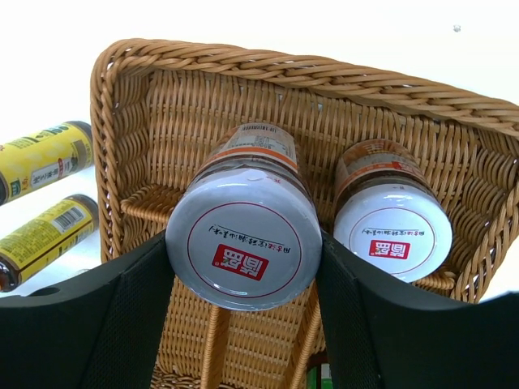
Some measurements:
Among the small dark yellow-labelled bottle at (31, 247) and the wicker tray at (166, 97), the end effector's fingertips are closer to the wicker tray.
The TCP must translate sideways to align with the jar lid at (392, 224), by 7.6 centimeters to the right.
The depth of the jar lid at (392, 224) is 16.8 centimeters.
